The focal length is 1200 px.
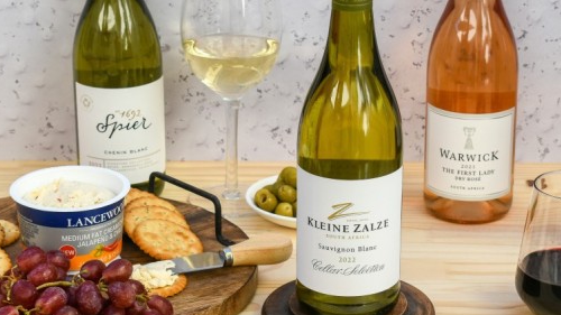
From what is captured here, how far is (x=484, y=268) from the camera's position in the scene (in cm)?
122

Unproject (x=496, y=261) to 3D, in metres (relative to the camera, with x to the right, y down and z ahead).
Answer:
(0.22, 0.11, 1.24)

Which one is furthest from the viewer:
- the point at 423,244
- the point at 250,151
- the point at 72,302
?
the point at 250,151

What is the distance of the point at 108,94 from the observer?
132 centimetres

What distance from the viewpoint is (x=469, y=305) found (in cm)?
114

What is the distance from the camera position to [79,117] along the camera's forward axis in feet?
4.38

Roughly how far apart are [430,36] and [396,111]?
1.17 feet

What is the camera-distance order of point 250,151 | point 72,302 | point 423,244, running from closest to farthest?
point 72,302 → point 423,244 → point 250,151

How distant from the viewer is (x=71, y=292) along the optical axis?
103 cm

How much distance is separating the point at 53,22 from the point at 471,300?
62cm

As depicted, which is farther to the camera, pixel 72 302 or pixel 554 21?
pixel 554 21

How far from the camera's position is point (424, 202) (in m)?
1.38

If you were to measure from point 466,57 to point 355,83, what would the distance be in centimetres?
29

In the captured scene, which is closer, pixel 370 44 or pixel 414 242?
pixel 370 44

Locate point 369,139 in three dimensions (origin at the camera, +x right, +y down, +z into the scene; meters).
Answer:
(0.08, -0.02, 1.09)

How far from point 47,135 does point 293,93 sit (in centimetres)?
31

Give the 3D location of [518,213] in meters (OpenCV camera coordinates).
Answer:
(0.27, 0.06, 1.36)

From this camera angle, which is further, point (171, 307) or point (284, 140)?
point (284, 140)

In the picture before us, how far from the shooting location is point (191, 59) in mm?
1306

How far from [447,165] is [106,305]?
445 millimetres

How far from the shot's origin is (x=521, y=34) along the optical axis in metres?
1.43

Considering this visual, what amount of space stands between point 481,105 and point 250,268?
1.13ft

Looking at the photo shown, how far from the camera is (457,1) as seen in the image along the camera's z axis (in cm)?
134
